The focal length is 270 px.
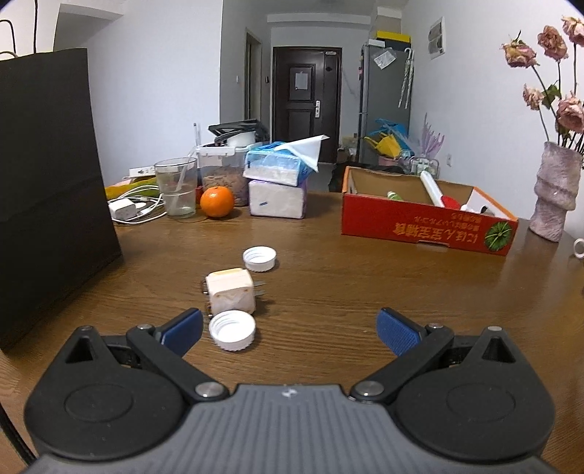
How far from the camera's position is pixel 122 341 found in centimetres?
8.2

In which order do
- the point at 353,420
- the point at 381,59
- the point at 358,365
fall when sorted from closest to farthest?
1. the point at 353,420
2. the point at 358,365
3. the point at 381,59

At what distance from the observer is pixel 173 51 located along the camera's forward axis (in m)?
2.139

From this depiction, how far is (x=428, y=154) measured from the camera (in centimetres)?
209.4

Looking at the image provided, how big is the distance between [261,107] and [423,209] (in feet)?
13.282

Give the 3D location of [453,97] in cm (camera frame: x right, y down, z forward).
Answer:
(116.3, -104.6, 150.6)

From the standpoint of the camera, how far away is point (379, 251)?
399 millimetres

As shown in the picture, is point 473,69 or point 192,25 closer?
point 473,69

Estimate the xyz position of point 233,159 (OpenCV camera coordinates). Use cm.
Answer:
(-11.1, -16.2, 50.4)

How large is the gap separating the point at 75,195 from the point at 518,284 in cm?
64.4

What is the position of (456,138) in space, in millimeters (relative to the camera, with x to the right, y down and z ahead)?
(1138, -723, 1541)

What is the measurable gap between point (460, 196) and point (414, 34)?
9.267ft

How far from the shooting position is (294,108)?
430.9 cm

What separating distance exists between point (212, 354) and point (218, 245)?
0.680 ft

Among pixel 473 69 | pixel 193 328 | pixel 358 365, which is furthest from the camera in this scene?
pixel 473 69

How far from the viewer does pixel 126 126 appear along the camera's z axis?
2.552 meters

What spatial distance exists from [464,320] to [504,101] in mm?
1345

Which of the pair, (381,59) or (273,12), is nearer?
(381,59)

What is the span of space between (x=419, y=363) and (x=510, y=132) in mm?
1424

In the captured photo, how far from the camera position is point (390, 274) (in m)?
0.342

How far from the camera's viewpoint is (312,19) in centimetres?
333.0

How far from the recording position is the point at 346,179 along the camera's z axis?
490mm

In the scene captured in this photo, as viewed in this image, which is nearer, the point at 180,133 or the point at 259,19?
the point at 180,133
